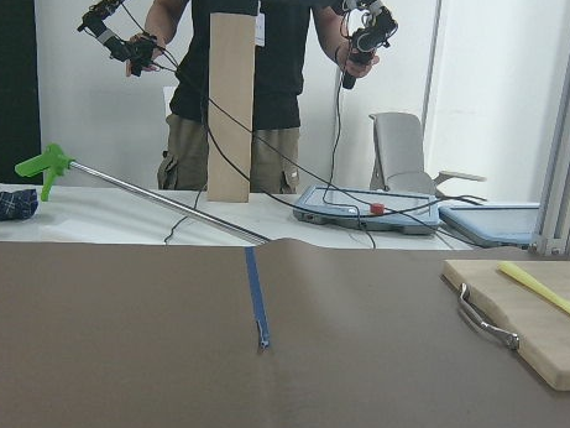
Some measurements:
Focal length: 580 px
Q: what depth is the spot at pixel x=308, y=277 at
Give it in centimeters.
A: Around 61.0 centimeters.
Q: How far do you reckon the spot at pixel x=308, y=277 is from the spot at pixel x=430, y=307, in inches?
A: 5.2 inches or so.
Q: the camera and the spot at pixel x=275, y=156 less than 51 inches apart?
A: no
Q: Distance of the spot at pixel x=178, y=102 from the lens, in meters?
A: That's 1.644 meters.
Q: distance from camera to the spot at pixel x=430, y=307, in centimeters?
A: Estimated at 55.4 centimeters.
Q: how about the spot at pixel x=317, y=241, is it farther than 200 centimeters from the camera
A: no
